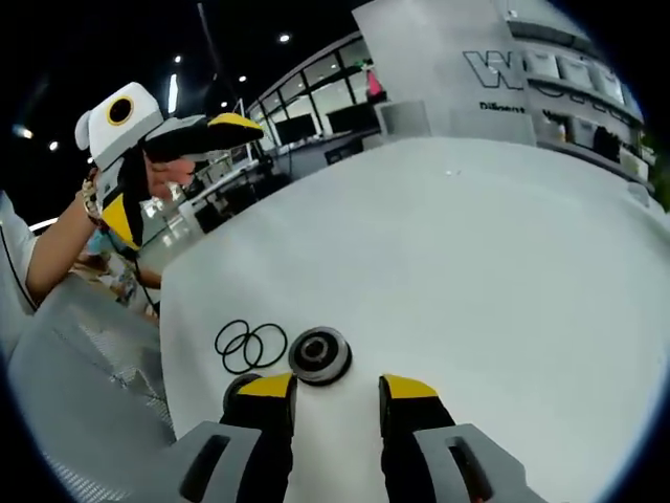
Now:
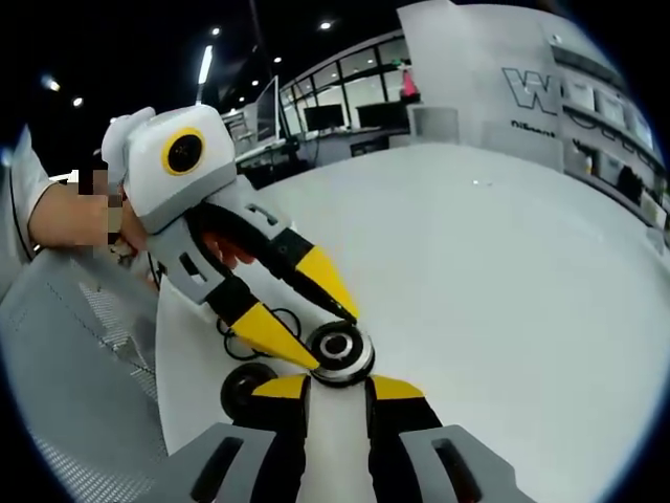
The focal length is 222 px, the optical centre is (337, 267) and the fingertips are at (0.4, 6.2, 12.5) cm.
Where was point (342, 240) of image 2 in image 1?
[321, 250]
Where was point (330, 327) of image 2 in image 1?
[309, 333]
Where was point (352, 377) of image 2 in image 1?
[333, 376]
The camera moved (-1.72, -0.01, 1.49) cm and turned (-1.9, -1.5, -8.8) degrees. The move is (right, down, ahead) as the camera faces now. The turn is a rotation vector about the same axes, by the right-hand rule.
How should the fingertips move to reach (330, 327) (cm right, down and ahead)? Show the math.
Match in image 1: (309, 333)
Lens distortion: small
Corrected for the turn = (309, 333) rotated by (1.9, 1.5, 8.8) degrees = (306, 320)
Disparity in x = 306 - 330 = -24 px
Pixels from centre = 306 - 337 = -31 px
Depth = (focal length * move right - pixels from centre * move ahead) / disparity = (222 * (-1.72) - (-31) * 1.49) / (-24) = (-381.84 - (-46.19)) / (-24) = -335.65 / (-24) = 14.0 cm
Right of the camera = (x - centre x) * depth / focal length = (330 - 337) * 14.0 / 222 = -0.4 cm
Down from the camera = (y - centre y) * depth / focal length = (327 - 267) * 14.0 / 222 = 3.8 cm
From the fingertips = (right, down, depth) - fingertips = (-0.4, 3.8, 14.0) - (0.4, 6.2, 12.5) = (-0.8, -2.4, 1.5) cm
Would closing now pinch that exact spot? no
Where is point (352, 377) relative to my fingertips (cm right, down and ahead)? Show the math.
Match in image 1: (333, 376)
Lens distortion: too large to triangulate
Depth by eye ≈ 11.3 cm
Right of the camera ≈ 0.8 cm
Down from the camera ≈ 6.2 cm
From the fingertips = (right, down, depth) - fingertips = (0.8, 6.2, 11.3) - (0.4, 6.2, 12.5) = (0.4, 0.0, -1.2) cm
Would closing now pinch that exact spot? yes
